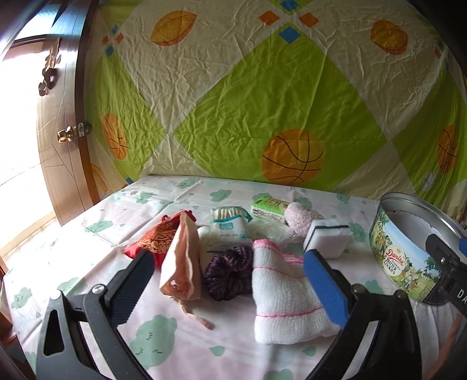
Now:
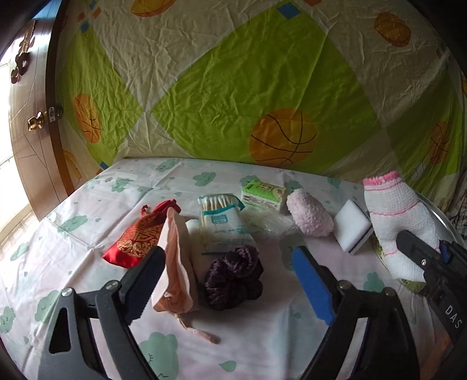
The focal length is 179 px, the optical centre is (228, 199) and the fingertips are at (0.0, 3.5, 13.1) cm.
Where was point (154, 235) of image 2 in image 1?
[170, 237]
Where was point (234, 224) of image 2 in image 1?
[238, 230]
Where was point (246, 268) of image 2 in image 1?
[240, 262]
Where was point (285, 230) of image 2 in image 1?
[286, 238]
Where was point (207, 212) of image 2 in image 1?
[217, 220]
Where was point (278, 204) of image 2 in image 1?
[283, 216]
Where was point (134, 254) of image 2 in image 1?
[151, 250]
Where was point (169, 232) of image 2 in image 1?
[181, 232]
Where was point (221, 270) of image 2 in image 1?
[220, 263]
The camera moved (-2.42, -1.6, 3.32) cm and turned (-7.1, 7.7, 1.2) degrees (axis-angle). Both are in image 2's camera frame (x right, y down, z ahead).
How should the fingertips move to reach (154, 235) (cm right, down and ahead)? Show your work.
In image 1: (170, 237)
Lens distortion: small
Corrected for the turn = (170, 237) rotated by (7.1, -7.7, -1.2) degrees = (144, 217)
Shift in y = 217 − 235 = -18 px
Pixels from centre = 217 − 199 = 18 px
Depth = (focal length × move down − pixels from centre × move ahead) ÷ shift = (179 × (-1.6) − 18 × 3.32) ÷ (-18) = (-286.4 − 59.76) ÷ (-18) = -346.16 ÷ (-18) = 19.2 cm
Right of the camera ≈ -8.5 cm
Down from the camera ≈ 4.2 cm
Offset = (right, down, depth) − fingertips = (-8.5, 4.2, 19.2) − (0.0, 3.5, 13.1) = (-8.5, 0.7, 6.1) cm
If I closed now, would that point be between the fingertips? no
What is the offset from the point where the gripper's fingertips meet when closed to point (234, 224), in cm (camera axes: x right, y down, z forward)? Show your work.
In image 1: (238, 230)
Lens distortion: small
Corrected for the turn = (238, 230) rotated by (7.1, -7.7, -1.2) degrees = (214, 208)
Shift in x = 214 − 234 = -20 px
Pixels from centre = 214 − 228 = -14 px
Depth = (focal length × move right − pixels from centre × move ahead) ÷ shift = (179 × (-2.42) − (-14) × 3.32) ÷ (-20) = (-433.18 − (-46.48)) ÷ (-20) = -386.7 ÷ (-20) = 19.3 cm
Right of the camera = (x − centre x) × depth ÷ focal length = (234 − 228) × 19.3 ÷ 179 = 0.6 cm
Down from the camera = (y − centre y) × depth ÷ focal length = (224 − 199) × 19.3 ÷ 179 = 2.7 cm
Offset = (right, down, depth) − fingertips = (0.6, 2.7, 19.3) − (0.0, 3.5, 13.1) = (0.6, -0.8, 6.2) cm
If I closed now, would that point be between the fingertips? no
